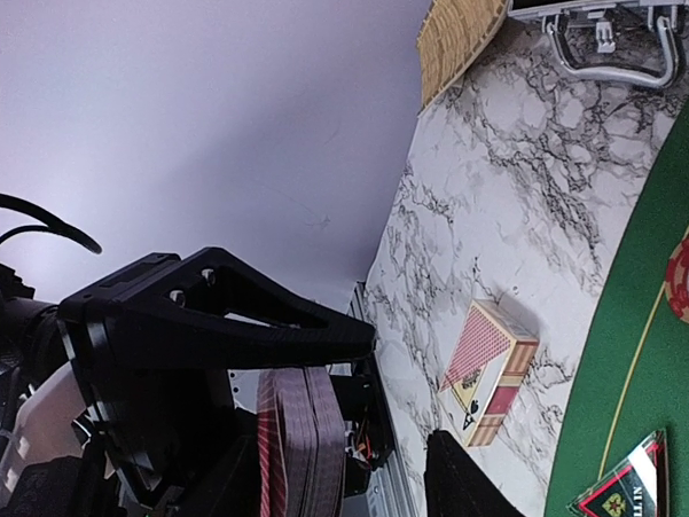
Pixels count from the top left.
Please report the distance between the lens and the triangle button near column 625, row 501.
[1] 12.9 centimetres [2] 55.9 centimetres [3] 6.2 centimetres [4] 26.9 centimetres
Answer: [1]
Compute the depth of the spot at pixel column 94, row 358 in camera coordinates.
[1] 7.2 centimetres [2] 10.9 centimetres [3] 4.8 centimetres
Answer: [2]
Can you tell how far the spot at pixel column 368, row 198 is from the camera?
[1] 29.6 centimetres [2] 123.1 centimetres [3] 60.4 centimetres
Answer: [3]
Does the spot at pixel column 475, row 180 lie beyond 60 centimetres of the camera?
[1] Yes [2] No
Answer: [2]
